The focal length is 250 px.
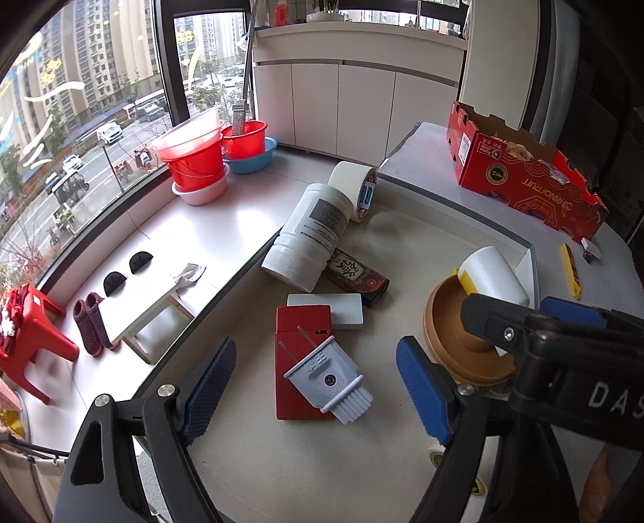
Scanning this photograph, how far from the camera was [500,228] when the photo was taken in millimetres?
183

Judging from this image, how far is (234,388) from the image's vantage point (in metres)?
0.135

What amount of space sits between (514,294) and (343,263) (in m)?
0.120

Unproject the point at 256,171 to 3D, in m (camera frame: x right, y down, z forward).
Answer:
(-0.343, -0.602, 1.324)

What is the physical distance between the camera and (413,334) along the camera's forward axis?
157mm

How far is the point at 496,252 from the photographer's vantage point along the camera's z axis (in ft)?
0.407

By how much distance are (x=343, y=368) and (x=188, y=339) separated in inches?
3.45

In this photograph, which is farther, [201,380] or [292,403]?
[292,403]

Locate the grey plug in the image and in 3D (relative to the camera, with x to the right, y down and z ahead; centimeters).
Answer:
(327, 380), at (0.6, 5.2, 11.2)

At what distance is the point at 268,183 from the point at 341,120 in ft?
1.708

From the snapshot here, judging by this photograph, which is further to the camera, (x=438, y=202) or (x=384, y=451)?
(x=438, y=202)

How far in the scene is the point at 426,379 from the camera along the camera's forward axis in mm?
77

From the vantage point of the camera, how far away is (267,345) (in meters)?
0.153

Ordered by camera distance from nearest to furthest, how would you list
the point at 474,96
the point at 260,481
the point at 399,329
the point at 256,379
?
the point at 260,481 → the point at 256,379 → the point at 399,329 → the point at 474,96

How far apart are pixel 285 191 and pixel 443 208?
107.6 centimetres

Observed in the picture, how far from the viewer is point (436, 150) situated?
36.2 centimetres

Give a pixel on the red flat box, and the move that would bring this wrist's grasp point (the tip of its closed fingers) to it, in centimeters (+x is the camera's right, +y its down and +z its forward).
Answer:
[302, 322], offset (-0.7, -0.8, 0.3)

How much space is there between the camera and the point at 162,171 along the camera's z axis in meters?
1.065

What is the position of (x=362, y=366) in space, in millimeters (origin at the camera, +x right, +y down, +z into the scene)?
(29, 57, 145)
